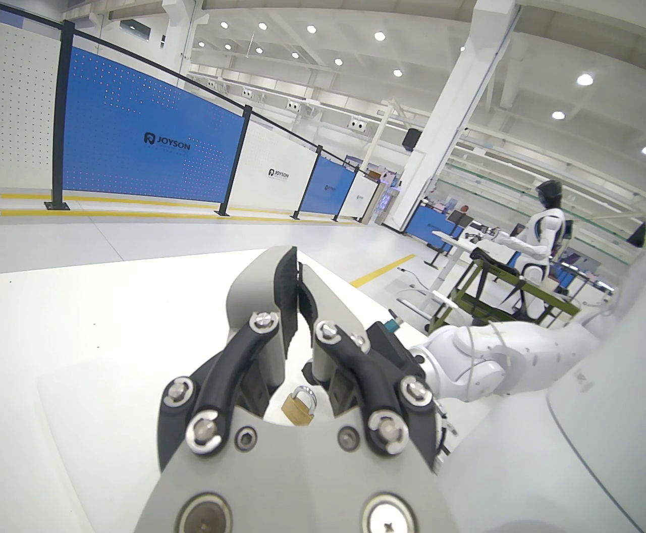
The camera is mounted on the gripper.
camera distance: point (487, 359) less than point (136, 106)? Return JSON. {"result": true}
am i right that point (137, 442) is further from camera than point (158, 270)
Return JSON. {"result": false}
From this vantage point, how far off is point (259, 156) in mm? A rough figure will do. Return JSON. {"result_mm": 2801}
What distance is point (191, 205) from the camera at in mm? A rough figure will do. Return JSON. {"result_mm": 2491}
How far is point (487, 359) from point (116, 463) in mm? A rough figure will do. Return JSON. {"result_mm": 477}
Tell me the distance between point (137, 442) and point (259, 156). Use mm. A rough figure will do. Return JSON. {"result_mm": 2985}
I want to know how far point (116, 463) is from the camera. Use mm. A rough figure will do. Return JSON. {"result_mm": 226}
